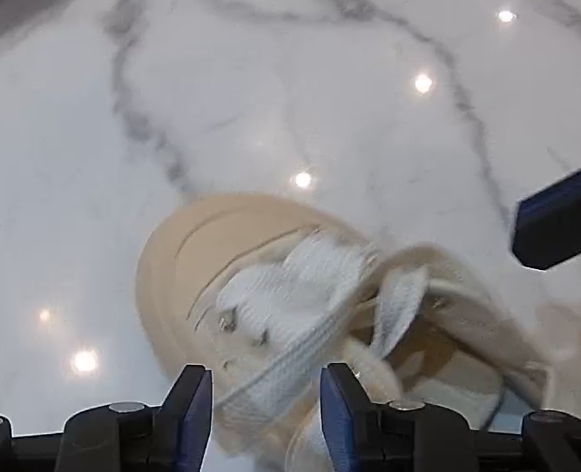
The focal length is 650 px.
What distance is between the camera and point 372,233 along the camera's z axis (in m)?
0.34

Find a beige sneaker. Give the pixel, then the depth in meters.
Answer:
[183, 273], 0.261 meters

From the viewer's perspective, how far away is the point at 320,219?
28.5cm

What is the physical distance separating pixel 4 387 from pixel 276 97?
0.25m

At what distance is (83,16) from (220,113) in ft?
0.65

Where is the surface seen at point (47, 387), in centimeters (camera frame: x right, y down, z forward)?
(-11.9, 7.5, 29.8)

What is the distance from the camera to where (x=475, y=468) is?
8.7cm

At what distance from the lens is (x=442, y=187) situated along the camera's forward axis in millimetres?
360

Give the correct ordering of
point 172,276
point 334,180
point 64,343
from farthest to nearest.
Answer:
point 334,180
point 64,343
point 172,276

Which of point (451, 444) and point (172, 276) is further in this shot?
point (172, 276)

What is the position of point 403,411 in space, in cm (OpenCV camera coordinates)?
(2.0, 3.1, 11.1)

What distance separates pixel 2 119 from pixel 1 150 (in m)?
0.04

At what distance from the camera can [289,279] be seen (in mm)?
228

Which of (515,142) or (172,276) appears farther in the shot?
(515,142)

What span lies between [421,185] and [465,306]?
16.4cm

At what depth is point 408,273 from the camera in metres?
0.21

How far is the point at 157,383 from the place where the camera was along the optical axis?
297mm

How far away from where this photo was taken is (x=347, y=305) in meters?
0.20
